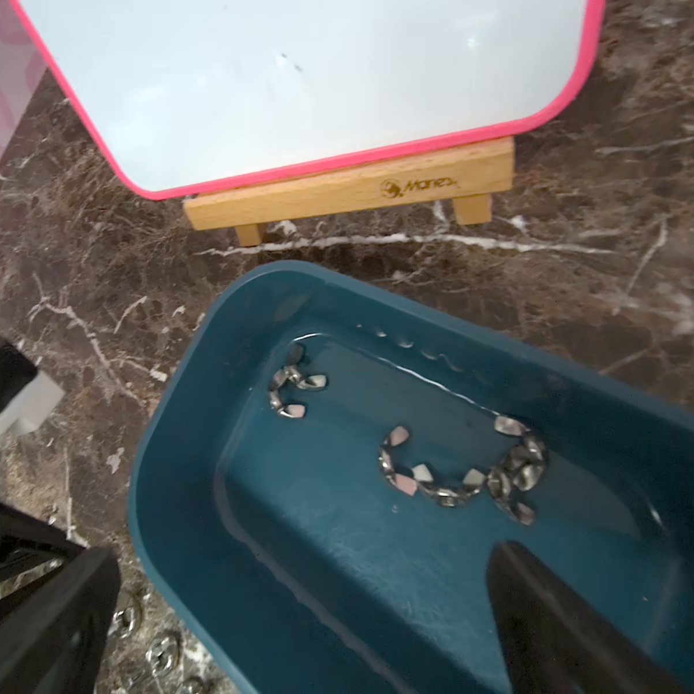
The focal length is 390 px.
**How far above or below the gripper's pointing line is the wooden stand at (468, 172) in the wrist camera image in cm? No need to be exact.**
8 centimeters up

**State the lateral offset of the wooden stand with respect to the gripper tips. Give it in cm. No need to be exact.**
8 centimeters to the right

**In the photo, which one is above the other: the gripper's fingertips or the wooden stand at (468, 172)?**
the wooden stand at (468, 172)

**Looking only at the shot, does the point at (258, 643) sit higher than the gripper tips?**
no

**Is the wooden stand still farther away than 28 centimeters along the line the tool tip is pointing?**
no

